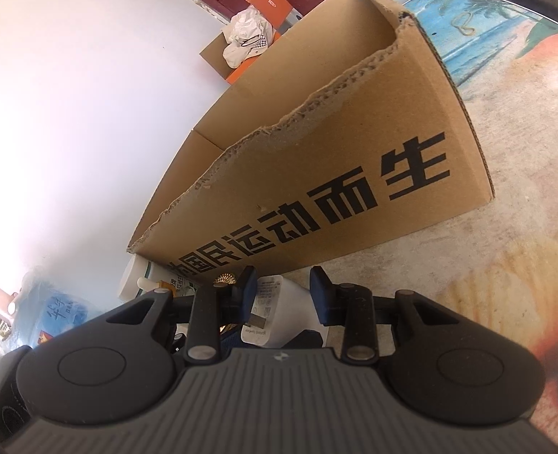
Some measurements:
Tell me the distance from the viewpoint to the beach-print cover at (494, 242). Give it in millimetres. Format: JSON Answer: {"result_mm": 107}
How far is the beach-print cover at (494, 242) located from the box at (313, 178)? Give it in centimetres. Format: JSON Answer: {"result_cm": 10}
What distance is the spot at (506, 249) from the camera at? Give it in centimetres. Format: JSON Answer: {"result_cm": 10}
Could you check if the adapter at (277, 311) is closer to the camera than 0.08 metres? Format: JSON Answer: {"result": false}
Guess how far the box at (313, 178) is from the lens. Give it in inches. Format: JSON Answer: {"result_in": 5}
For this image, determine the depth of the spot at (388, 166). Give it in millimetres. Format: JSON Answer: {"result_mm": 108}
